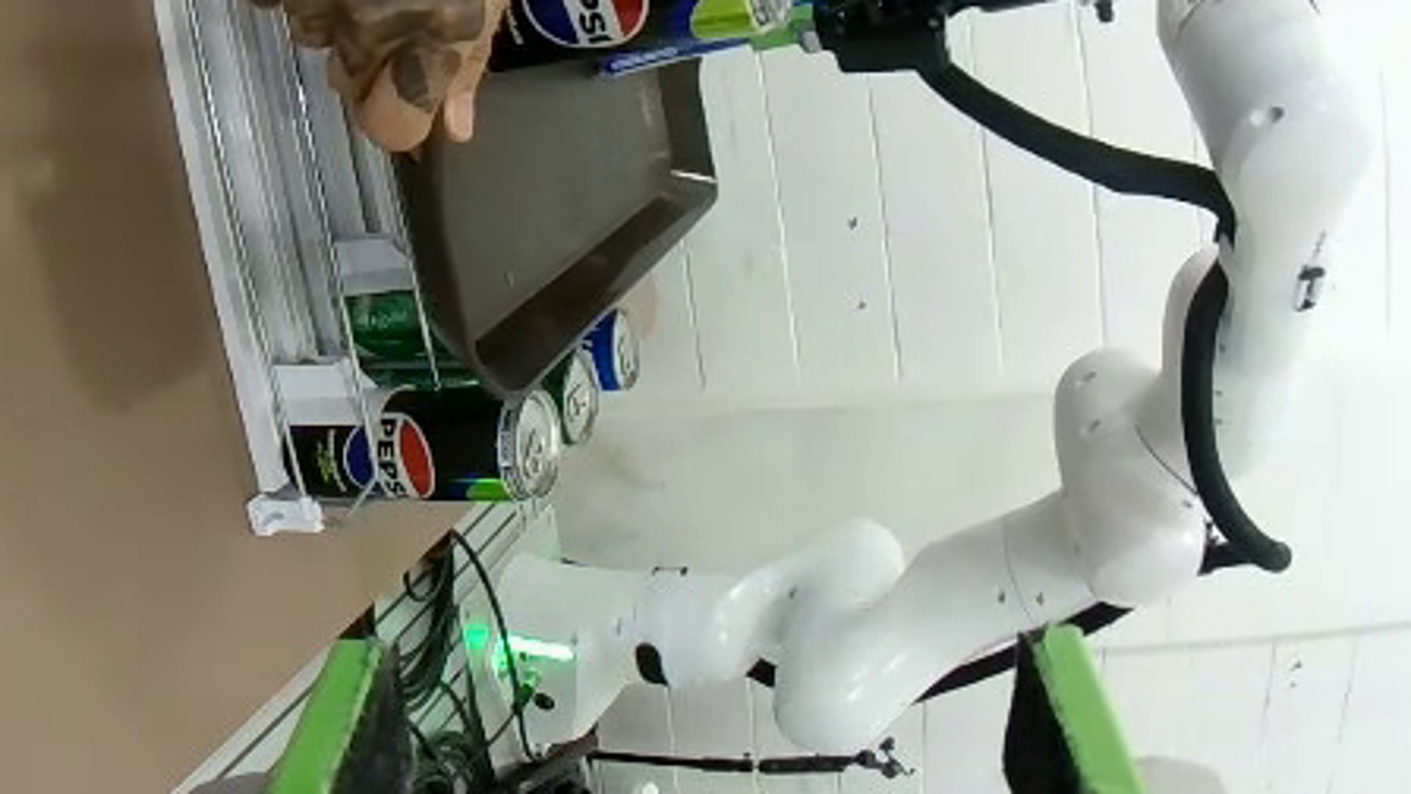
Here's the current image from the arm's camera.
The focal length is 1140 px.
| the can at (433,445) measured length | 0.136 m |
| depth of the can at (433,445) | 0.533 m |
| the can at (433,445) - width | 0.052 m |
